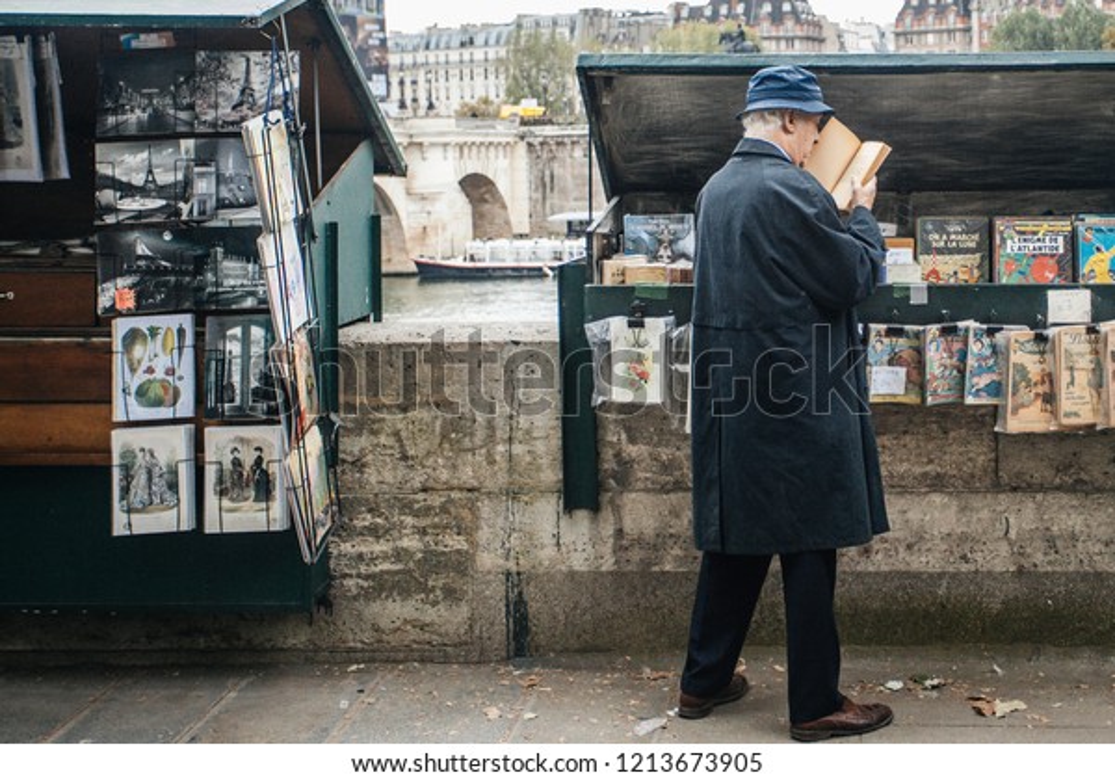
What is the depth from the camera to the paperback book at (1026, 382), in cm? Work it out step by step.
Edges: (1020, 329), (1025, 434)
Physical span parallel to the image plane: about 26.8 cm
Span in the image = sqrt((1025 - 1020)^2 + (434 - 329)^2) = 105 px
Focal length: about 1660 px
Depth = focal length * physical span / span in the image = 1660 * 26.8 / 105 = 423.7 cm
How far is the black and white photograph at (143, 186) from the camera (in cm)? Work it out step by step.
Edges: (95, 182), (190, 182)
Physical span parallel to the image plane: about 23.8 cm
Span in the image = 190 - 95 = 95 px
Depth = focal length * physical span / span in the image = 1660 * 23.8 / 95 = 415.9 cm
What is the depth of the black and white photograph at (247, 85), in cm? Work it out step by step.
Edges: (194, 91), (299, 91)
Physical span parallel to the image plane: about 26.4 cm
Span in the image = 299 - 194 = 105 px
Depth = focal length * physical span / span in the image = 1660 * 26.4 / 105 = 417.4 cm
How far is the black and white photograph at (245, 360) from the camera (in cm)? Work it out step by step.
Edges: (241, 314), (241, 420)
Physical span parallel to the image plane: about 27.0 cm
Span in the image = 420 - 314 = 106 px
Depth = focal length * physical span / span in the image = 1660 * 27.0 / 106 = 422.8 cm
